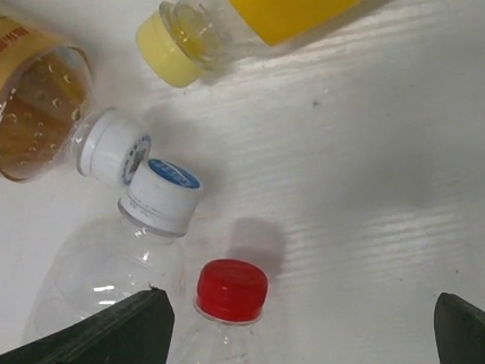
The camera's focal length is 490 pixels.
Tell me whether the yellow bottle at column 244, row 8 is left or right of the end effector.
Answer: Left.
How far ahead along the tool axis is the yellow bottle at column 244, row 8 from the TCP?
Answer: 95 millimeters.
